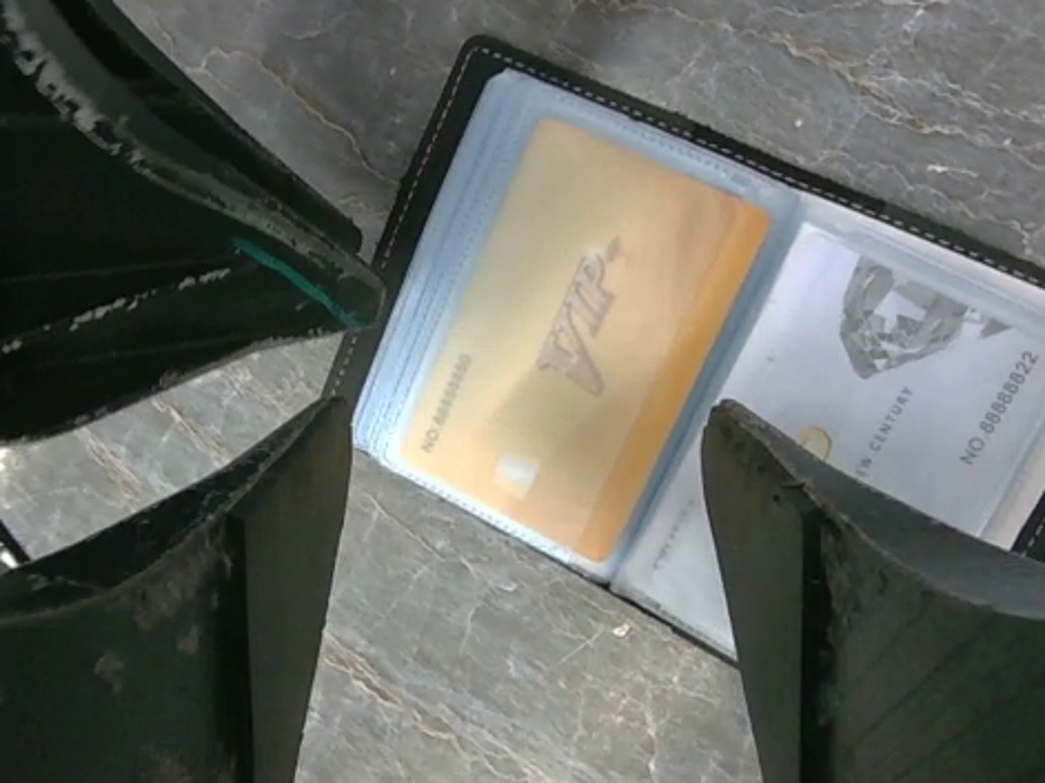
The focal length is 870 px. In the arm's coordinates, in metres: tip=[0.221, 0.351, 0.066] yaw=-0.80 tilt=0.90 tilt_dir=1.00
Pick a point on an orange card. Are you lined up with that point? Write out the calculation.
Orange card: at (584, 340)
Where the gripper would land if it went straight down: (579, 394)
Offset right in the picture: about 0.001 m
Offset up in the picture: about 0.011 m
Picture right, in the arm's axes = (cos(yaw), sin(yaw)) = (cos(-0.80), sin(-0.80)) = (0.697, -0.717)
Picture up, in the arm's axes = (-sin(yaw), cos(yaw)) = (0.717, 0.697)
Move = offset right * picture right + offset up * picture up = 0.001 * (0.697, -0.717) + 0.011 * (0.717, 0.697) = (0.009, 0.007) m
Target = tip + move = (0.221, 0.351) + (0.009, 0.007) = (0.230, 0.358) m
Distance to move = sqrt(0.009^2 + 0.007^2) = 0.011 m
Lined up (within 0.02 m)? 0.011 < 0.02, so yes
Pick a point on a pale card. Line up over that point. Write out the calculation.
Pale card: at (917, 369)
Where the gripper would land if it went straight down: (579, 394)
Offset right in the picture: about 0.069 m
Offset up in the picture: about 0.007 m
Picture right, in the arm's axes = (cos(yaw), sin(yaw)) = (cos(-0.80), sin(-0.80)) = (0.697, -0.717)
Picture up, in the arm's axes = (-sin(yaw), cos(yaw)) = (0.717, 0.697)
Move = offset right * picture right + offset up * picture up = 0.069 * (0.697, -0.717) + 0.007 * (0.717, 0.697) = (0.053, -0.045) m
Target = tip + move = (0.221, 0.351) + (0.053, -0.045) = (0.274, 0.306) m
Distance to move = sqrt(0.053^2 + (-0.045)^2) = 0.070 m
Already lined up (within 0.02 m)? 0.070 >= 0.02, so no
